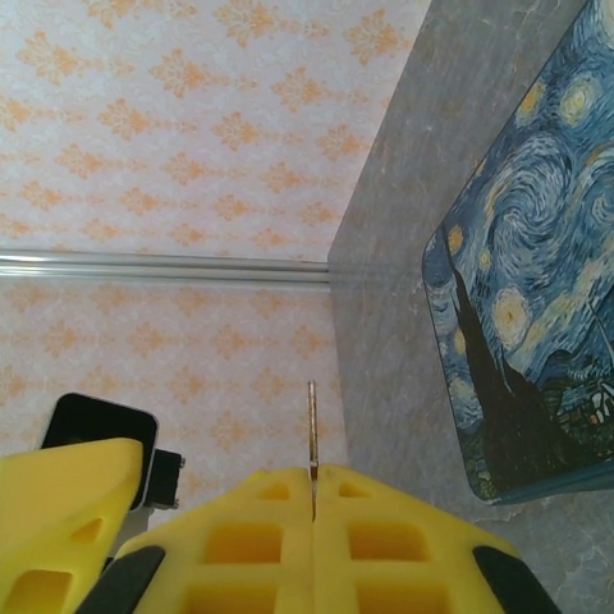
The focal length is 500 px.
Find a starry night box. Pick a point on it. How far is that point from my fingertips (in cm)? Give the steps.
Where the fingertips would meet: at (319, 490), depth: about 9.3 cm
Starry night box: at (572, 262), depth: about 15.6 cm
Forward = object depth - fingertip depth = 15.6 - 9.3 = 6.3 cm
Right of the fingertips: about 8.0 cm
Down from the fingertips: about -4.8 cm
Distance = sqrt(forward^2 + right^2 + down^2) = sqrt(6.3^2 + 8.0^2 + (-4.8)^2) = 11.3 cm
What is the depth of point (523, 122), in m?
0.181
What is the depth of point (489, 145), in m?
0.343
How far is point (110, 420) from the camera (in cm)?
20.3
